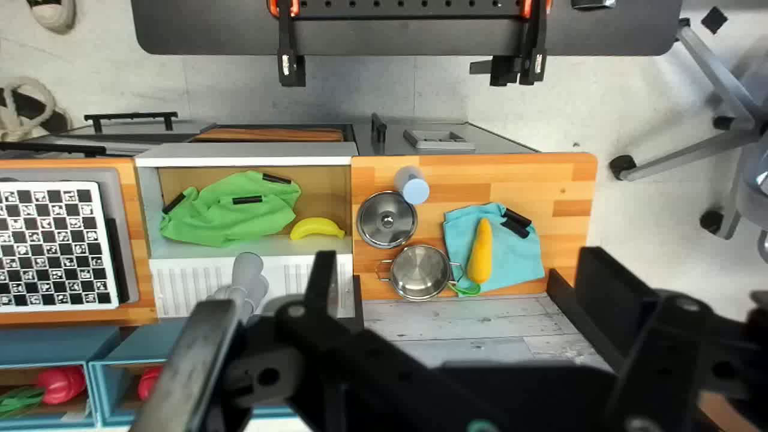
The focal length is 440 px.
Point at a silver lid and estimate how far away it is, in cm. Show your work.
Position in the image: (385, 213)
Edges: (365, 200), (406, 240)
Size in the image = sqrt((406 - 365)^2 + (240 - 200)^2) = 57 px
Actual size: about 9.3 cm
Distance from the camera = focal length * actual size / size in the image = 440 * 9.3 / 57 = 71.8 cm
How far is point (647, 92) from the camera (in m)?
1.22
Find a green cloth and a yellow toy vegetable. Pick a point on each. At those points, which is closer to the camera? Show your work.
Green cloth: at (212, 222), depth: about 75.9 cm
Yellow toy vegetable: at (481, 258), depth: about 68.5 cm
Compare the depths: 68.5 < 75.9
Closer to the camera: yellow toy vegetable
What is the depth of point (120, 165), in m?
0.66
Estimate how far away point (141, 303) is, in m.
0.73
